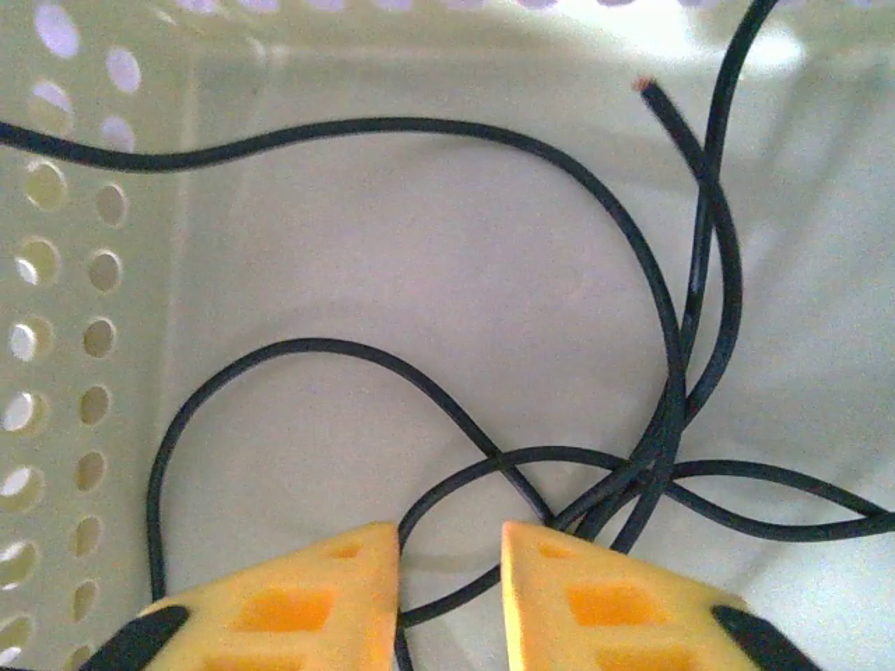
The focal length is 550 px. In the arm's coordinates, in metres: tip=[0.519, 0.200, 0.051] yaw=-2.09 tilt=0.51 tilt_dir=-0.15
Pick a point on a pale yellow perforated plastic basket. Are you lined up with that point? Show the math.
Pale yellow perforated plastic basket: pixel (455, 255)
Where the gripper would land: (478, 497)
Error right in the picture ≈ -0.005 m
Error up in the picture ≈ 0.056 m
Picture right, in the arm's axes = (cos(yaw), sin(yaw)) = (cos(-2.09), sin(-2.09)) = (-0.496, -0.868)
Picture up, in the arm's axes = (-sin(yaw), cos(yaw)) = (0.868, -0.496)
Move = error right × picture right + error up × picture up = -0.005 × (-0.496, -0.868) + 0.056 × (0.868, -0.496) = (0.051, -0.023) m
Goal = tip + move = (0.519, 0.200) + (0.051, -0.023) = (0.570, 0.177) m
Length of the move = √(0.051² + (-0.023)²) = 0.056 m
Lined up (within 0.02 m)? 0.056 ≥ 0.02, so no
